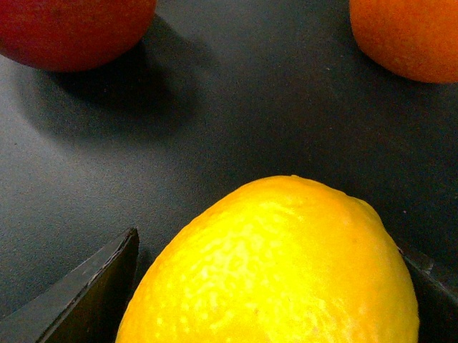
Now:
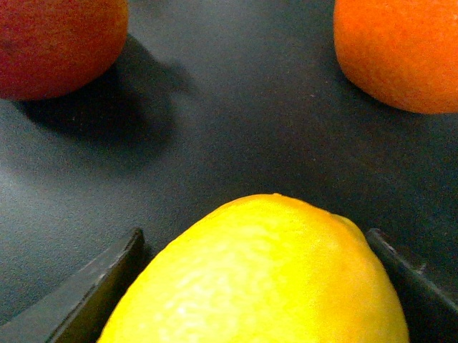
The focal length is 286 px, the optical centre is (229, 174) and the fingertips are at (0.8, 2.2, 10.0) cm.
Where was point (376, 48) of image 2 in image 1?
[391, 16]
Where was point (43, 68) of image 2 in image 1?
[85, 38]
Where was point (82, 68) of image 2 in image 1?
[118, 38]
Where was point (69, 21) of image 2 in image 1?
out of view
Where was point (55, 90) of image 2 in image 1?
[93, 60]
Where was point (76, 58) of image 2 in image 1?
[114, 28]
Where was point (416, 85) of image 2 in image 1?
[429, 52]
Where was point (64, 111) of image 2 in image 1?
[97, 84]
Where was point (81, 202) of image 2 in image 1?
[115, 166]
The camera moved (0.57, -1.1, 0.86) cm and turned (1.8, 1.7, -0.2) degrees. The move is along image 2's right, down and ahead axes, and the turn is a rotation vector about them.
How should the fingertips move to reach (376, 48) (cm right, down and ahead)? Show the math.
Match in image 1: (391, 16)
Lens distortion: small
With the camera's turn undone = (391, 16) rotated by (-1.8, -1.7, 0.2) degrees = (378, 30)
Parallax in y = 30 - 48 = -18 px
Pixels from centre = 30 - 174 = -144 px
Depth = (focal length * move down - pixels from centre * move ahead) / parallax = (286 * (-1.1) - (-144) * 0.86) / (-18) = (-314.6 - (-123.84)) / (-18) = -190.76 / (-18) = 10.6 cm
Right of the camera = (x - centre x) * depth / focal length = (376 - 229) * 10.6 / 286 = 5.4 cm
Down from the camera = (y - centre y) * depth / focal length = (48 - 174) * 10.6 / 286 = -4.7 cm
From the fingertips = (right, down, depth) - fingertips = (5.4, -4.7, 10.6) - (0.8, 2.2, 10.0) = (4.6, -6.9, 0.6) cm
Between the fingers? no
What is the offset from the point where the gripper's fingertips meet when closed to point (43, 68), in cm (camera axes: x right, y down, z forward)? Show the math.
Match in image 1: (85, 38)
Lens distortion: small
With the camera's turn undone = (85, 38) rotated by (-1.8, -1.7, 0.2) degrees = (77, 46)
Parallax in x = 77 - 43 = 34 px
Pixels from centre = 77 - 229 = -152 px
Depth = (focal length * move right - pixels from centre * move ahead) / parallax = (286 * 0.57 - (-152) * 0.86) / 34 = (163.02 - (-130.72)) / 34 = 293.74 / 34 = 8.6 cm
Right of the camera = (x - centre x) * depth / focal length = (43 - 229) * 8.6 / 286 = -5.6 cm
Down from the camera = (y - centre y) * depth / focal length = (68 - 174) * 8.6 / 286 = -3.2 cm
From the fingertips = (right, down, depth) - fingertips = (-5.6, -3.2, 8.6) - (0.8, 2.2, 10.0) = (-6.4, -5.4, -1.4) cm
Between the fingers? no
